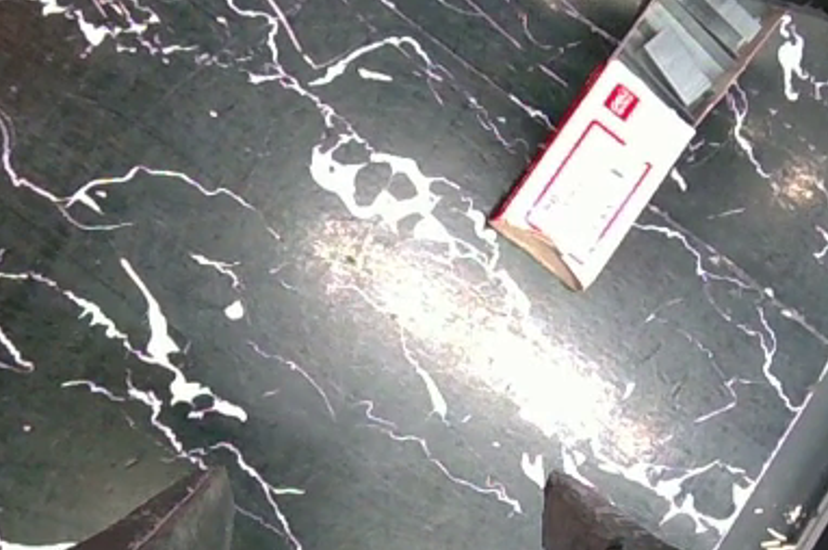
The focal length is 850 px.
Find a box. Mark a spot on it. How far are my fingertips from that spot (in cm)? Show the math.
Where the fingertips would meet: pixel (382, 494), depth ≈ 14.9 cm
Box: pixel (623, 137), depth ≈ 28.5 cm
Forward = object depth - fingertip depth = 28.5 - 14.9 = 13.6 cm
Right of the fingertips ≈ 8.0 cm
Down from the fingertips ≈ -10.3 cm
Straight-line distance = sqrt(forward^2 + right^2 + down^2) = sqrt(13.6^2 + 8.0^2 + (-10.3)^2) = 18.8 cm
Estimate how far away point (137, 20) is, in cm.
26.7
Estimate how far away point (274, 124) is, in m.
0.277
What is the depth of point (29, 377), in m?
0.270
